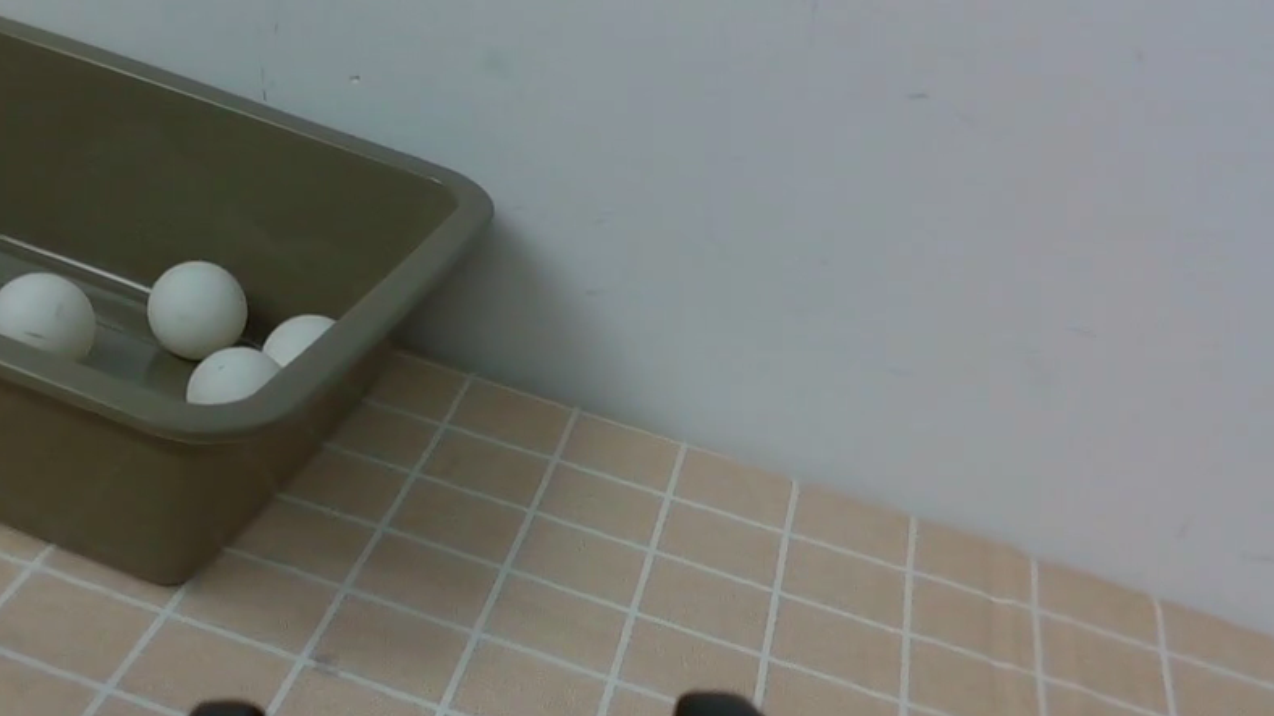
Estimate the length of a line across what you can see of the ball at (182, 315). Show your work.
Real span ≈ 4.0 cm
Edges: (151, 331), (239, 287)
Span in pixels = √((239 - 151)² + (331 - 287)²) = 98 px
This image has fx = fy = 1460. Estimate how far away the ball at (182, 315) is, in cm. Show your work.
Depth = focal length · real span / span in pixels = 1460 · 4.0 / 98 = 59.6 cm
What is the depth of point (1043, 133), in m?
0.52
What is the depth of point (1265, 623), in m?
0.58
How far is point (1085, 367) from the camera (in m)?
0.55
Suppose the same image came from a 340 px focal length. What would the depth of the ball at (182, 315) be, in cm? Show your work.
Depth = focal length · real span / span in pixels = 340 · 4.0 / 98 = 13.9 cm
